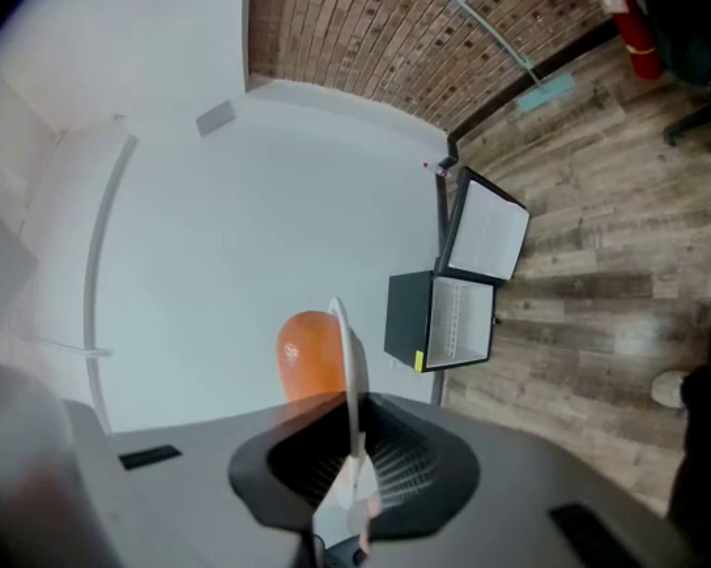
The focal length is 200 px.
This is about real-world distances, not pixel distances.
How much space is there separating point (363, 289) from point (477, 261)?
0.561m

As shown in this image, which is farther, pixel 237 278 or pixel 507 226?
pixel 237 278

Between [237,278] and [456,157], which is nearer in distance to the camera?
[237,278]

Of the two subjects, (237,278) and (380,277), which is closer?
(237,278)

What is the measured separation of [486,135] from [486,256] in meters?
0.888

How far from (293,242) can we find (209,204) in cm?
47.0

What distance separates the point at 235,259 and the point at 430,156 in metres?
1.343

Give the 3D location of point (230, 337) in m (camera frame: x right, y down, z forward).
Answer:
(-0.579, 0.243, 0.812)

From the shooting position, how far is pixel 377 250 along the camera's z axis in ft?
3.517

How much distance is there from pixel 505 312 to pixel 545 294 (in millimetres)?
223

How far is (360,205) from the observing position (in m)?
1.059

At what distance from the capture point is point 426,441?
2.33 inches

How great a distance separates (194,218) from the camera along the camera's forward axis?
788 millimetres

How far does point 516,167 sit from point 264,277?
1400 mm

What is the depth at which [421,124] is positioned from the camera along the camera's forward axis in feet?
3.572

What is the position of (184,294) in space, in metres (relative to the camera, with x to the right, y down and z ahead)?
(-0.791, 0.042, 0.756)

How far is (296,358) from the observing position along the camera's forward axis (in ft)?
0.352

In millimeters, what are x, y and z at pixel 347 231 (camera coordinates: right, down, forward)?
(-45, -277, 1026)

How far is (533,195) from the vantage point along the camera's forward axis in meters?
0.701

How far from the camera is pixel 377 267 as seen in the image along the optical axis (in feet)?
3.493

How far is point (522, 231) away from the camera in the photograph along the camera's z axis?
27.81 inches
